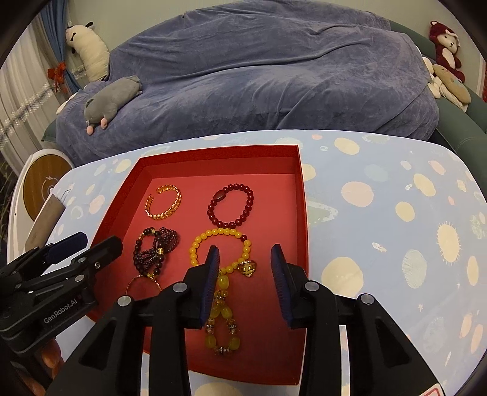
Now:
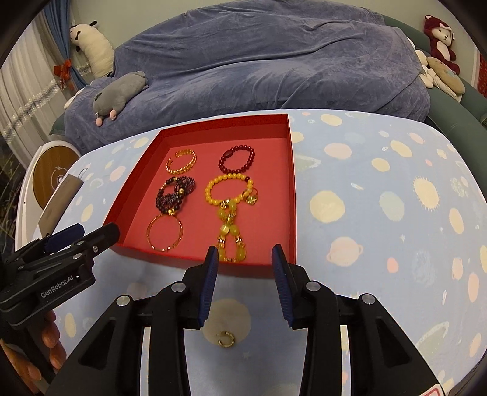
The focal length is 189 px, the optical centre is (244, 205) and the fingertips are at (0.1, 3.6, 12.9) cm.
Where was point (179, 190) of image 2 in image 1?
[158, 248]
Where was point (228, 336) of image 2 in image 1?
out of view
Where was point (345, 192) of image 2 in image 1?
[365, 257]
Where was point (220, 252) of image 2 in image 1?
[209, 338]
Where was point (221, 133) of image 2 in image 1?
[212, 165]
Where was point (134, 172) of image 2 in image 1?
[112, 208]
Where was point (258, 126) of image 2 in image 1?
[260, 159]
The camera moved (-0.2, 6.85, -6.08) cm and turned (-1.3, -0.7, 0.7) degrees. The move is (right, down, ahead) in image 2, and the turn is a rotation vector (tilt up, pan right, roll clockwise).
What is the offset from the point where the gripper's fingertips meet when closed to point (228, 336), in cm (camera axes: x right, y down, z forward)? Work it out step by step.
Match in image 1: out of view, so can't triangulate
Estimated depth: about 15.9 cm
Right of the camera: about -1.7 cm
Down from the camera: about 13.4 cm
Offset = (right, down, depth) - fingertips = (-1.7, 13.4, 15.9) - (0.1, 3.6, 12.9) = (-1.8, 9.8, 3.0) cm
If I closed now, would that point be between the fingertips? no
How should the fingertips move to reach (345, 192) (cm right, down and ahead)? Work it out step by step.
Match in image 1: (365, 257)
Lens distortion: too large to triangulate
Estimated depth: about 23.1 cm
Right of the camera: about 13.6 cm
Down from the camera: about -1.7 cm
Offset = (right, down, depth) - fingertips = (13.6, -1.7, 23.1) - (0.1, 3.6, 12.9) = (13.5, -5.3, 10.2) cm
If I closed now, would that point be between the fingertips? no
